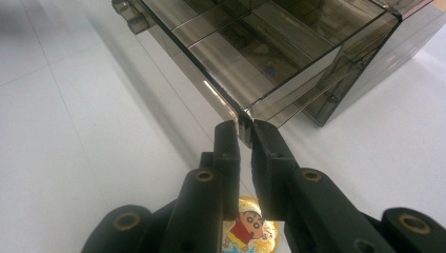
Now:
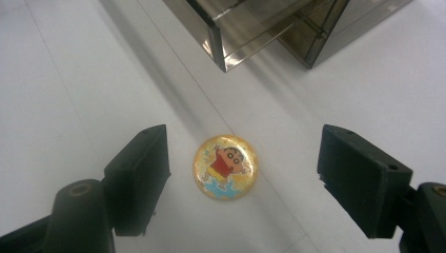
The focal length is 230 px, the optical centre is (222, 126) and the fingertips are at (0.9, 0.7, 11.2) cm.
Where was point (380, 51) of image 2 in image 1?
[386, 107]
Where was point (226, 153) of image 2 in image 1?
[246, 217]
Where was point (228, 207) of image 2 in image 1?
out of view
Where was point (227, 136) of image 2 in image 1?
[246, 198]
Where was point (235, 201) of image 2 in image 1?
out of view
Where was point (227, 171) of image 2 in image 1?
[248, 236]
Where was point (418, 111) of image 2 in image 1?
[431, 167]
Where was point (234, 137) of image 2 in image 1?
[252, 199]
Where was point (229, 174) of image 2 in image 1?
[250, 240]
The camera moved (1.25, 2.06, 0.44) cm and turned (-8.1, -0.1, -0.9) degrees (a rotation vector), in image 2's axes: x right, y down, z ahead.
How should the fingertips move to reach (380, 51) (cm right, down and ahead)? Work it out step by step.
Match in image 1: (386, 107)
Lens distortion: small
Without the rotation = (386, 107) rotated by (8.1, 0.1, 0.9) degrees = (391, 76)
Parallax in y = 76 − 51 = 25 px
Pixels from centre = 76 − 126 = -50 px
Depth = (focal length × move down − pixels from centre × move ahead) / parallax = (230 × 2.06 − (-50) × 0.44) / 25 = (473.8 − (-22)) / 25 = 495.8 / 25 = 19.8 cm
Right of the camera ≈ 13.8 cm
Down from the camera ≈ -6.5 cm
From the fingertips = (right, down, depth) − fingertips = (13.8, -6.5, 19.8) − (0.9, 0.7, 11.2) = (12.9, -7.2, 8.6) cm
Between the fingers? no
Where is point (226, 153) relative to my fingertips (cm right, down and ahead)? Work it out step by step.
Match in image 1: (246, 217)
Lens distortion: small
Without the rotation = (246, 217) rotated by (8.1, 0.1, 0.9) degrees = (244, 182)
Parallax in y = 182 − 153 = 29 px
Pixels from centre = 182 − 126 = 56 px
Depth = (focal length × move down − pixels from centre × move ahead) / parallax = (230 × 2.06 − 56 × 0.44) / 29 = (473.8 − 24.64) / 29 = 449.16 / 29 = 15.5 cm
Right of the camera = (x − centre x) × depth / focal length = (226 − 222) × 15.5 / 230 = 0.3 cm
Down from the camera = (y − centre y) × depth / focal length = (153 − 126) × 15.5 / 230 = 1.8 cm
From the fingertips = (right, down, depth) − fingertips = (0.3, 1.8, 15.5) − (0.9, 0.7, 11.2) = (-0.6, 1.1, 4.3) cm
Between the fingers? no
